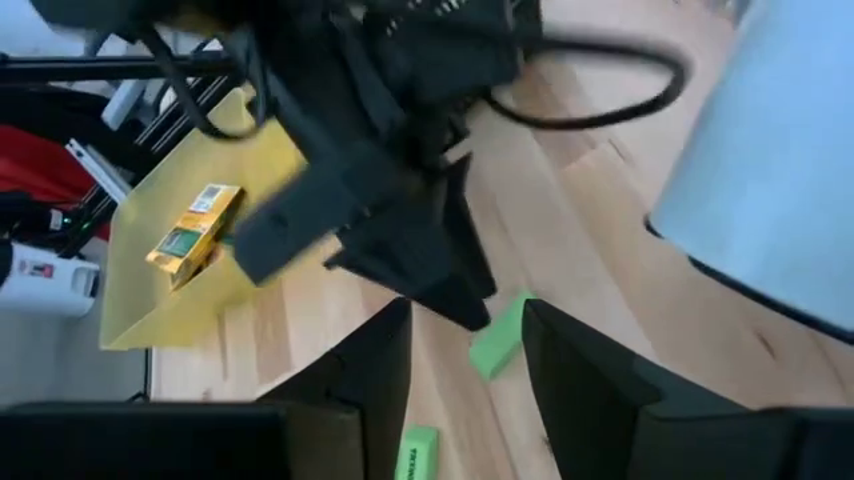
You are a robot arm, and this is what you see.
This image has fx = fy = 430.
Is the green eraser seen at x=497, y=344 beyond where the jaws end up after a 0.1 m advance along their pointing direction? Write 1 for yes and 0 for no.
1
Which way is the green eraser seen at x=497, y=344 from the gripper, left or right?
right
In the camera's picture, would you move the gripper up or down to point at the green eraser seen at x=497, y=344?
down
